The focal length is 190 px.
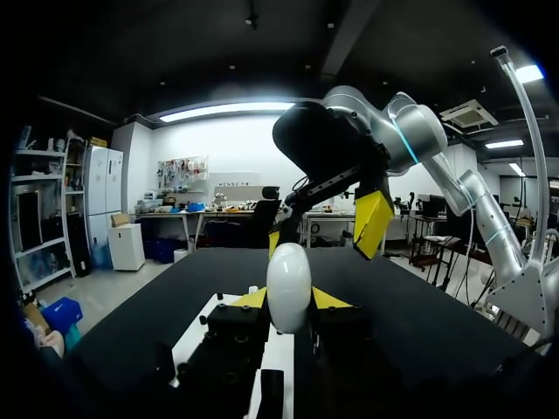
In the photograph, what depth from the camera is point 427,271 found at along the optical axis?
2058 mm

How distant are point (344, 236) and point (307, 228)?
3.284 ft

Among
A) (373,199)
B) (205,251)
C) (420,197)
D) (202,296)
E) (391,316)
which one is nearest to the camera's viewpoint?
(373,199)

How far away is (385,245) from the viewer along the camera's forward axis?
3.33 m

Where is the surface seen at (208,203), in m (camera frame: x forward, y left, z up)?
(2.971, 1.462, 0.279)

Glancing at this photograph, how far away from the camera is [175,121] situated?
9.025 feet

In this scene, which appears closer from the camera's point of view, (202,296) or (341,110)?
(341,110)

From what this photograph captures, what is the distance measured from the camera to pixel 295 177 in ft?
10.02

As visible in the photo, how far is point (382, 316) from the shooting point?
0.869ft

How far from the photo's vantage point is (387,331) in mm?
224

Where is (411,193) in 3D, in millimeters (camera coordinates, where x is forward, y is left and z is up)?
(2662, -2047, 455)

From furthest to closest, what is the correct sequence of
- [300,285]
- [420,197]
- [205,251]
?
[420,197], [205,251], [300,285]

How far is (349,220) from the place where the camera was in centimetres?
228.6

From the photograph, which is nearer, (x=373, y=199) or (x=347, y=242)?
(x=373, y=199)

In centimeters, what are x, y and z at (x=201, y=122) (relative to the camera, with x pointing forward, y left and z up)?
(284.8, 173.2, 185.3)

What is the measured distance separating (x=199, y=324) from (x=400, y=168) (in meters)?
0.44

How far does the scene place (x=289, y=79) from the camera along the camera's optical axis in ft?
8.01

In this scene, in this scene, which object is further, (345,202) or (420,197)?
(420,197)

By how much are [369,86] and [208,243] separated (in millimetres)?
3900

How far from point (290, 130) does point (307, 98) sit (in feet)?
9.87

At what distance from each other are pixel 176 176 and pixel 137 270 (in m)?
1.84

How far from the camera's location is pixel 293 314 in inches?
3.36

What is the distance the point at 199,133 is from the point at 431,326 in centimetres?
376.8
